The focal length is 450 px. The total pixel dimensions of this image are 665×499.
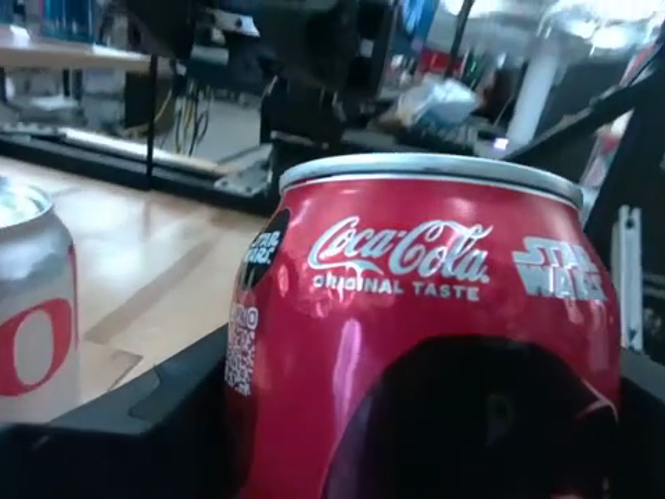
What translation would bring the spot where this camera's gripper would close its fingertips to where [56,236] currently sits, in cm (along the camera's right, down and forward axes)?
(-10.7, -2.5, 4.4)

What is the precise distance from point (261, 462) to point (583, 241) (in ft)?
0.197

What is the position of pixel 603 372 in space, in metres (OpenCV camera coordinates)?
(0.039, 0.017, 0.062)

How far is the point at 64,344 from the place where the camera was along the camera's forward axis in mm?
162

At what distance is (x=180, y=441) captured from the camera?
65 millimetres

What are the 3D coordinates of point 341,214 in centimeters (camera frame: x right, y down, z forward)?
(0.1, -0.5, 6.7)

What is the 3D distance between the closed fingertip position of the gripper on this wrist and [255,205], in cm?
44.3

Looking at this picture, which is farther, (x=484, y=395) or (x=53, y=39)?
(x=53, y=39)

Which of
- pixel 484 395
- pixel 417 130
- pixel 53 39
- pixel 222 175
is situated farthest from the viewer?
pixel 417 130

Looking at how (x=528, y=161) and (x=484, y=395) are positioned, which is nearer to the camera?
(x=484, y=395)

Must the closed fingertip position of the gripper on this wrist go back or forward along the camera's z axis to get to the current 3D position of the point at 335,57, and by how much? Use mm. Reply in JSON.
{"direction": "forward", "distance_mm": 168}

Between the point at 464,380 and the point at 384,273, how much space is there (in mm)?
17

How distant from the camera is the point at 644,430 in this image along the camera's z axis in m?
0.066

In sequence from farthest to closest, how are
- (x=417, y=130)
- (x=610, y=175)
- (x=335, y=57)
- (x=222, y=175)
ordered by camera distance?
(x=417, y=130) > (x=222, y=175) > (x=610, y=175) > (x=335, y=57)

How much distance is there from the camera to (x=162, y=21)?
0.964 ft

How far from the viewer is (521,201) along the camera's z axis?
0.066 meters

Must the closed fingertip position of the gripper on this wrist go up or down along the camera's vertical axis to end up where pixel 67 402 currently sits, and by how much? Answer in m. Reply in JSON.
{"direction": "down", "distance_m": 0.037}

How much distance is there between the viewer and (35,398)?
0.500ft

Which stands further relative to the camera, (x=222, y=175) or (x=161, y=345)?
(x=222, y=175)

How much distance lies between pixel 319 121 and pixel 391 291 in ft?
1.465

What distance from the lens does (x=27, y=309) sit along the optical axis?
0.457 ft

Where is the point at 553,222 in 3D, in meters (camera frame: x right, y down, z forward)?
(0.034, -0.004, 0.066)

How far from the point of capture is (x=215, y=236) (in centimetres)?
46.0

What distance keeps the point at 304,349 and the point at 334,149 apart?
46.1 centimetres

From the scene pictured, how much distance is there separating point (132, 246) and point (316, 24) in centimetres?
25.6

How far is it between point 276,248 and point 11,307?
10.6 cm

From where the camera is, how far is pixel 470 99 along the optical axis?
879 mm
